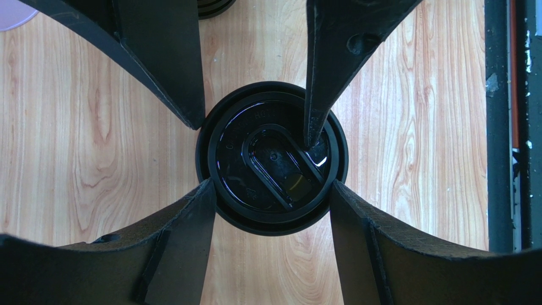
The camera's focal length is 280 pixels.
the black lid at pixel (273, 176) separation from fingertips: 0.3 inches
